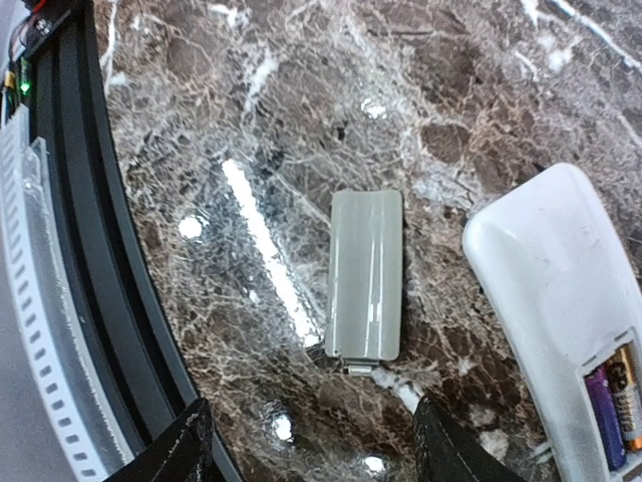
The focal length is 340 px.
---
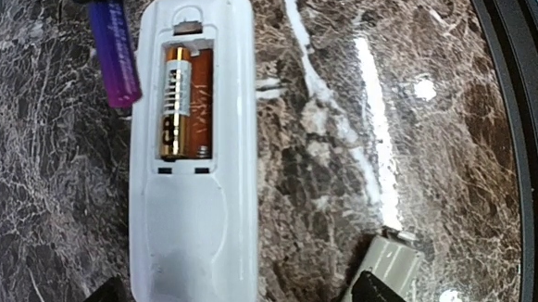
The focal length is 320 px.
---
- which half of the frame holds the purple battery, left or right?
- left
